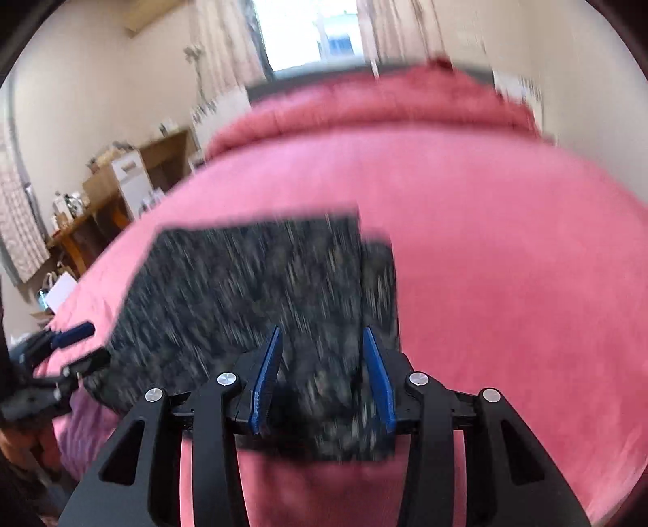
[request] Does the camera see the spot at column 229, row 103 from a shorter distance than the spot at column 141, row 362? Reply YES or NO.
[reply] NO
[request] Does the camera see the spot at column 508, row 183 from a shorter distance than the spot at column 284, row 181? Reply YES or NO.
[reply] YES
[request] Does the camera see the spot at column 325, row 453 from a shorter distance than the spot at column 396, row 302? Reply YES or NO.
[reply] YES
